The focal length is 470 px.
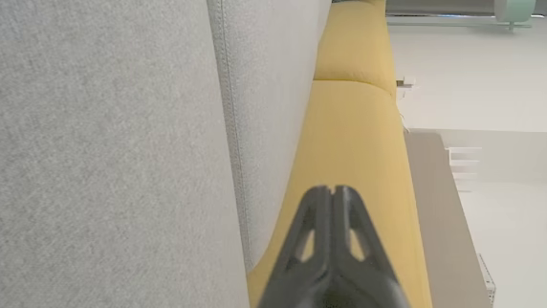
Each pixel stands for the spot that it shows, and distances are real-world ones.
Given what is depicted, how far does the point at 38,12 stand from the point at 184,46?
0.492 ft

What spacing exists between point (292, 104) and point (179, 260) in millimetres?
631

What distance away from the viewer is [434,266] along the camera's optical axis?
1.315 m

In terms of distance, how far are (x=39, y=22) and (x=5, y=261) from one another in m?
0.090

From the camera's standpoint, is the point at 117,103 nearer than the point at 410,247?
Yes

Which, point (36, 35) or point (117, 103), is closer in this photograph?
point (36, 35)

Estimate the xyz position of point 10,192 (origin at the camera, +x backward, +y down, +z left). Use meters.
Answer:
(-0.178, 0.014, 0.094)

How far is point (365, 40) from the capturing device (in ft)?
6.947

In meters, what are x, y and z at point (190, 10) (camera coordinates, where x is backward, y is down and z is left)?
(-0.353, -0.106, 0.060)

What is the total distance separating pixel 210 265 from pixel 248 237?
0.387 metres

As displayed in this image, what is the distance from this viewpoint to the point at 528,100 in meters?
2.241

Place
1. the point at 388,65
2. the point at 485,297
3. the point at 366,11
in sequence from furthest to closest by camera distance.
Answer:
the point at 366,11 > the point at 388,65 > the point at 485,297

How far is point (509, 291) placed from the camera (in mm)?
1556

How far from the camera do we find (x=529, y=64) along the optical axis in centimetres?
265.8

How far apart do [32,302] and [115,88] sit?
105 millimetres

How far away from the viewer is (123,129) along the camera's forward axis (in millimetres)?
252

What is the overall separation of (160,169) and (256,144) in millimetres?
432

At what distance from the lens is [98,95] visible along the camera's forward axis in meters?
0.229

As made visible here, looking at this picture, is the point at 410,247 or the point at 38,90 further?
the point at 410,247

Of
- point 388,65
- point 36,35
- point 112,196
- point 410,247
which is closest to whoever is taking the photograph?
point 36,35

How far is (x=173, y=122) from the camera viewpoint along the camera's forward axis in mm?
315

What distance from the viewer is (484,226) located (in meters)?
1.861

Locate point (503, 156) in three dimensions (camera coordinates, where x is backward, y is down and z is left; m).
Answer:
(-2.046, 0.007, -1.051)
